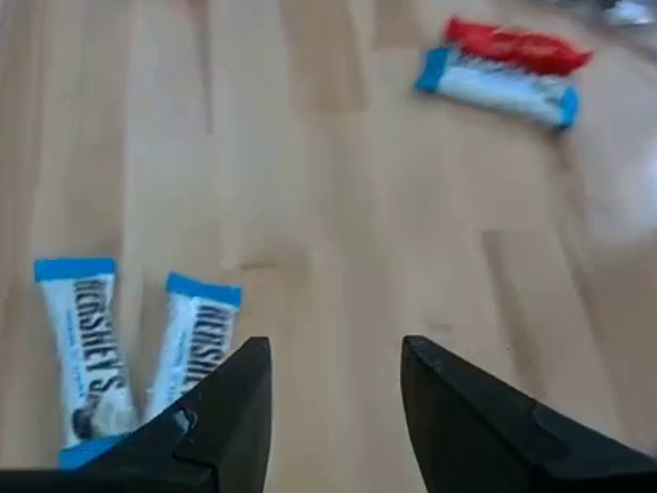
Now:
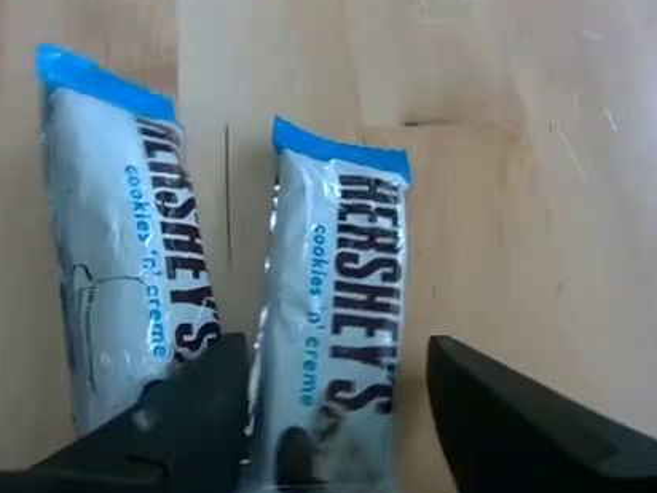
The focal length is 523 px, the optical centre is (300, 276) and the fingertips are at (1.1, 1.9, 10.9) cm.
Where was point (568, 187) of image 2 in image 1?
[330, 304]
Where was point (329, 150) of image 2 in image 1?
[196, 290]
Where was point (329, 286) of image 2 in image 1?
[184, 362]
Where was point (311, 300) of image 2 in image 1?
[175, 369]
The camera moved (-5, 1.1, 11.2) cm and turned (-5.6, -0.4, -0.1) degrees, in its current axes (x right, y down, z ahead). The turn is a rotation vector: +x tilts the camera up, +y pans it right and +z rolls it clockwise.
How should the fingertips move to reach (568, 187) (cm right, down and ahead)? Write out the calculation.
Match in image 1: (330, 304)
Lens distortion: small
Corrected for the turn = (330, 304) rotated by (5.6, 0.4, 0.1) degrees = (334, 253)
Shift in x = 334 − 568 = -234 px
Pixels from centre = 334 − 300 = 34 px
Depth = (focal length × move right − pixels from centre × move ahead) ÷ shift = (523 × (-5) − 34 × 11.2) ÷ (-234) = (-2615 − 380.8) ÷ (-234) = -2995.8 ÷ (-234) = 12.8 cm
Right of the camera = (x − centre x) × depth ÷ focal length = (568 − 300) × 12.8 ÷ 523 = 6.6 cm
Down from the camera = (y − centre y) × depth ÷ focal length = (187 − 276) × 12.8 ÷ 523 = -2.2 cm
From the fingertips = (right, down, depth) − fingertips = (6.6, -2.2, 12.8) − (1.1, 1.9, 10.9) = (5.5, -4.1, 1.9) cm
Is that point where the fingertips would close? no
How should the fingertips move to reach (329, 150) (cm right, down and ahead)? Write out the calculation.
Match in image 1: (196, 290)
Lens distortion: small
Corrected for the turn = (196, 290) rotated by (5.6, 0.4, 0.1) degrees = (200, 239)
Shift in x = 200 − 329 = -129 px
Pixels from centre = 200 − 300 = -100 px
Depth = (focal length × move right − pixels from centre × move ahead) ÷ shift = (523 × (-5) − (-100) × 11.2) ÷ (-129) = (-2615 − (-1120)) ÷ (-129) = -1495 ÷ (-129) = 11.6 cm
Right of the camera = (x − centre x) × depth ÷ focal length = (329 − 300) × 11.6 ÷ 523 = 0.6 cm
Down from the camera = (y − centre y) × depth ÷ focal length = (150 − 276) × 11.6 ÷ 523 = -2.8 cm
From the fingertips = (right, down, depth) − fingertips = (0.6, -2.8, 11.6) − (1.1, 1.9, 10.9) = (-0.5, -4.7, 0.7) cm
Is that point where the fingertips would close? no
